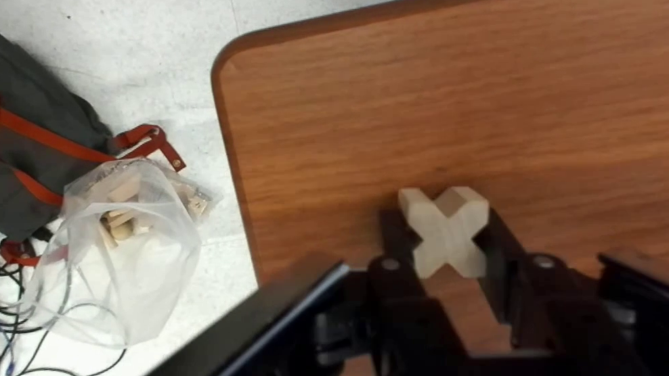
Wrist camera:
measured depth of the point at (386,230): 15cm.
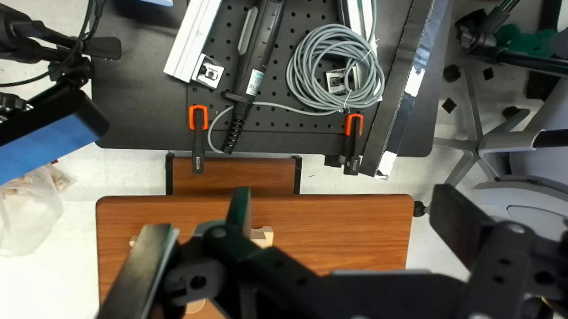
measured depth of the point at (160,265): 10cm.
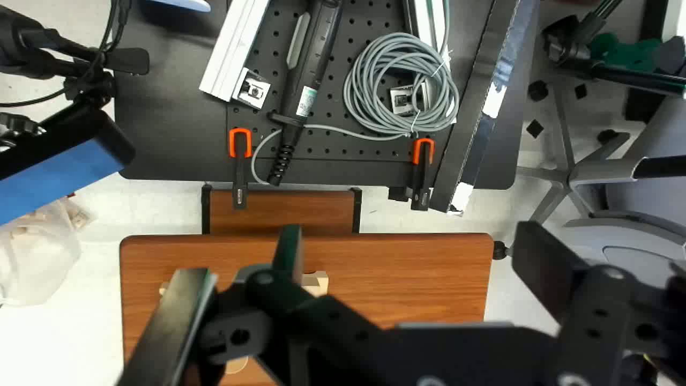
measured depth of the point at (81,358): 132cm.
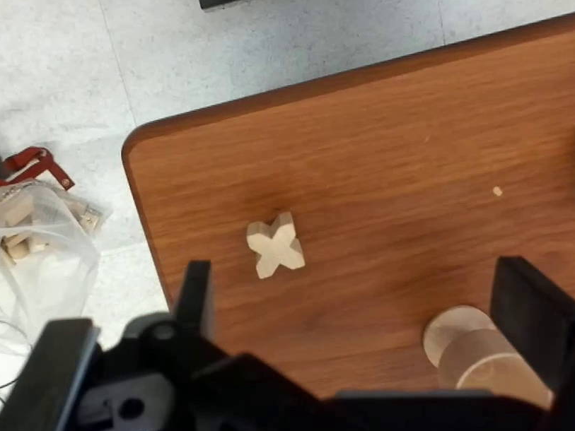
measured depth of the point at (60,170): 103cm.
